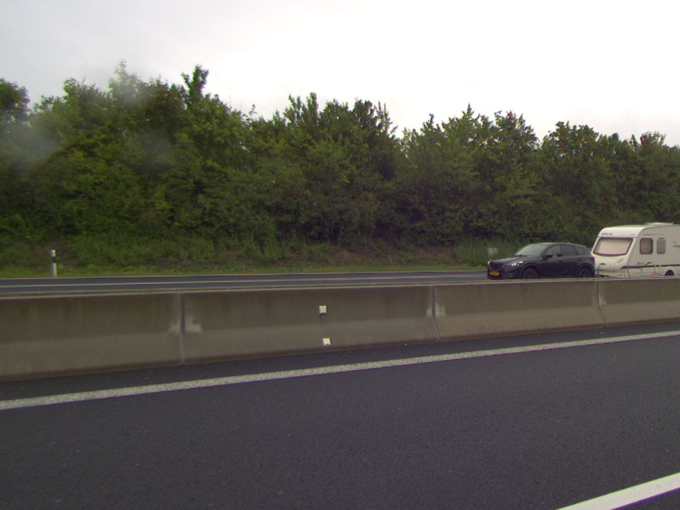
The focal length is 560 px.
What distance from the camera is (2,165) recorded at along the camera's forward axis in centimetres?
2741

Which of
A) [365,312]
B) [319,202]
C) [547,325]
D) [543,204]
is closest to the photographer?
[365,312]

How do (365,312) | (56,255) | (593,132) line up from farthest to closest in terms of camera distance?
1. (593,132)
2. (56,255)
3. (365,312)

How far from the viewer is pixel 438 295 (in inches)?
332

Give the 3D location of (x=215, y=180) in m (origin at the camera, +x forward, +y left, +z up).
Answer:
(32.56, 6.75, 4.00)

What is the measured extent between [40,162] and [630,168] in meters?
50.0

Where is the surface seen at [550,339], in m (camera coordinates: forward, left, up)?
(8.01, -3.11, -1.21)

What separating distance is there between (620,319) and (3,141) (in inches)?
1123

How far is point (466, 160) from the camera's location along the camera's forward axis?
38.9 meters

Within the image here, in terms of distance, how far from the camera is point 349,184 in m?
37.5

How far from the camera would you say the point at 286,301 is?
7.56 metres

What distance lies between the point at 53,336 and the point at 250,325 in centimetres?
208

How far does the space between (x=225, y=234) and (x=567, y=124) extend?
34.5 meters

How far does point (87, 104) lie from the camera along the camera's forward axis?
3324 centimetres

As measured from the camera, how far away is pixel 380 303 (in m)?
8.10

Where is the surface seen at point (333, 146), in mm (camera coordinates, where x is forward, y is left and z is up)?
(34553, 351, 6327)

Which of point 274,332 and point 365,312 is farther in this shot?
point 365,312

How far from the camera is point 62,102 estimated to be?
31243 mm

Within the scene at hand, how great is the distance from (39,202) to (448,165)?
76.9 ft

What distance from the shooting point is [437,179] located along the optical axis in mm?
37666

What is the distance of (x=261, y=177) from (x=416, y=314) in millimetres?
27120

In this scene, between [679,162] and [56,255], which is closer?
[56,255]

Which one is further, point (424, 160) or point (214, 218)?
point (424, 160)
